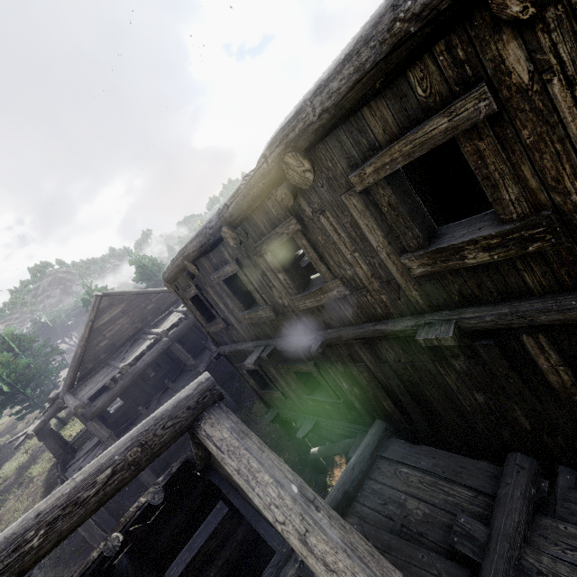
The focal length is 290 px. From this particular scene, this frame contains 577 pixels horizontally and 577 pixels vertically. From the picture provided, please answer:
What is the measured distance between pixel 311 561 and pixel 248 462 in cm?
101

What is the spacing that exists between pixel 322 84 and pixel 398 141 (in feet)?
3.18

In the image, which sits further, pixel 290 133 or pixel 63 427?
pixel 63 427

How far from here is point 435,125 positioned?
2.38 meters

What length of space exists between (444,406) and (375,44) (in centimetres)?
476

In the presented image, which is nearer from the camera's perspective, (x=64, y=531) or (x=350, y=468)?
(x=64, y=531)

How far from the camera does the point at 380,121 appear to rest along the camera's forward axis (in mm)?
2721

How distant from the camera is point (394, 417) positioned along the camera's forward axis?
5465mm

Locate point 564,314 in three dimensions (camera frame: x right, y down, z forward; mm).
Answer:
(2552, 237, 2664)

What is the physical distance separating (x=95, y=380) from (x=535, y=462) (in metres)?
16.3

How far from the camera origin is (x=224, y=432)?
3.43 m

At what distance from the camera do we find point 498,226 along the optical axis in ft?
8.62

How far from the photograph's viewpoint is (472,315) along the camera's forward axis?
10.7 feet

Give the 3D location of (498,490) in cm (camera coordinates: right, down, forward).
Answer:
(261, 252, 359)

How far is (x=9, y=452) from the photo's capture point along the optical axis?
29797mm

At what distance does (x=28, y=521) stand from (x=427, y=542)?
4.40 m

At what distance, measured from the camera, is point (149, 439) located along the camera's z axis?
10.9ft

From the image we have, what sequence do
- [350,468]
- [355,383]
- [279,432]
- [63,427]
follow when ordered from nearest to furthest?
[350,468]
[355,383]
[279,432]
[63,427]

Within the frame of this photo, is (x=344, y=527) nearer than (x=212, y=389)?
Yes

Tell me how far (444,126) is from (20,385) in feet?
120

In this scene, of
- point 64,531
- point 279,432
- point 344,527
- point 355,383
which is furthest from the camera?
point 279,432

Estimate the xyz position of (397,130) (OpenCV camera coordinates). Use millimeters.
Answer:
(1008, -1467, 2676)

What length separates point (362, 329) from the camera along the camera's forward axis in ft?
14.8
